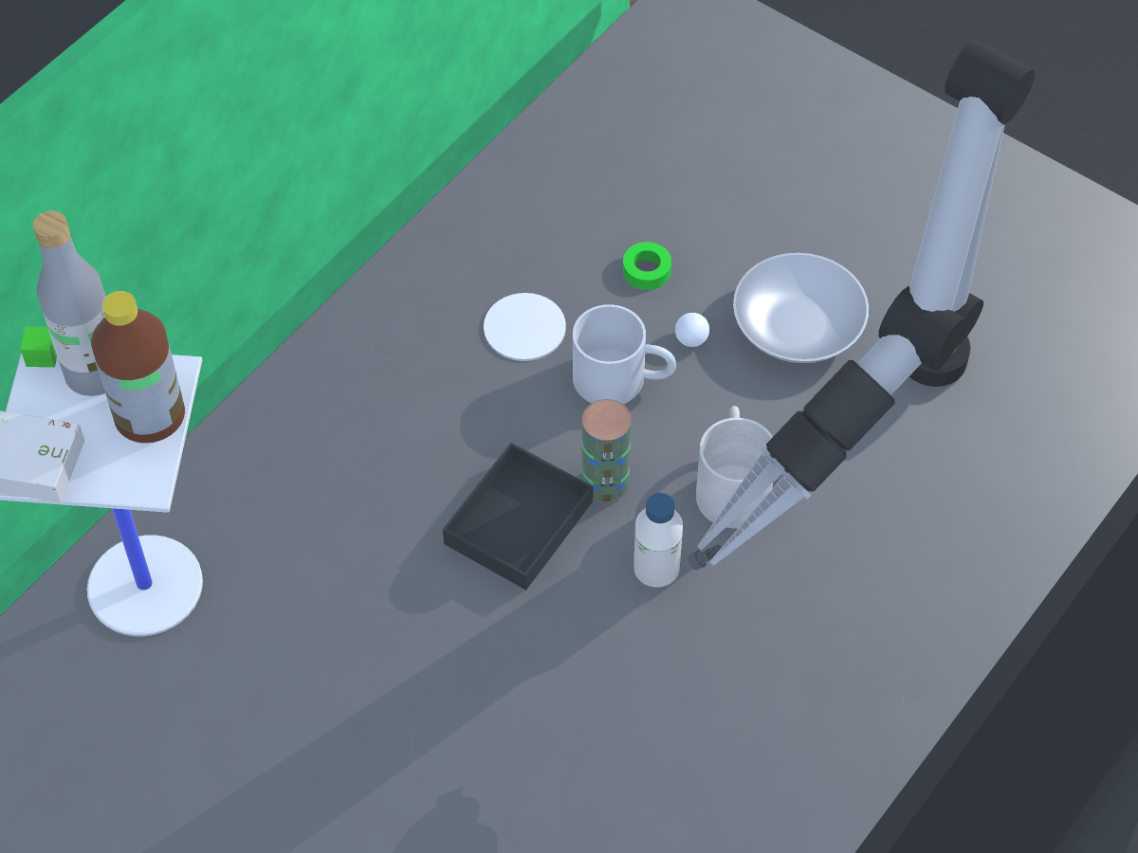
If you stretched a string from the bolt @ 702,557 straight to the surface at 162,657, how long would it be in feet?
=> 2.0ft
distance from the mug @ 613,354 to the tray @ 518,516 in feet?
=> 0.8ft
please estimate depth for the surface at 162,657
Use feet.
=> 7.9ft
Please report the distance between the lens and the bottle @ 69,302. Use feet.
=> 6.9ft
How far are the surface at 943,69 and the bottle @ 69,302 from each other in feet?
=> 7.2ft
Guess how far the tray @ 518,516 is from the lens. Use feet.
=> 8.2ft
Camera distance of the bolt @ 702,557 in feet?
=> 7.4ft
